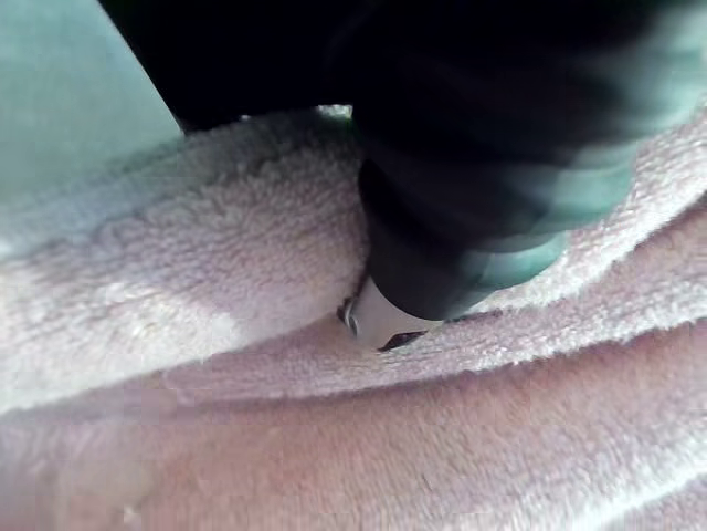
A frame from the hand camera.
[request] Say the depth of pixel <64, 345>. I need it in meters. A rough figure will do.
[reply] about 0.09 meters
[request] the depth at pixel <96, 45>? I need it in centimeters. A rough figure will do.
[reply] about 15 centimeters
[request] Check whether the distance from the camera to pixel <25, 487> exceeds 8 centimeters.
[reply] yes
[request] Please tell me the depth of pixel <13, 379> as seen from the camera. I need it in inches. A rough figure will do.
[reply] about 4 inches
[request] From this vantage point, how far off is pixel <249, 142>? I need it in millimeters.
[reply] about 87 millimeters
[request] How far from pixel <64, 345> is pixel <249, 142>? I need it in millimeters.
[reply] about 75 millimeters
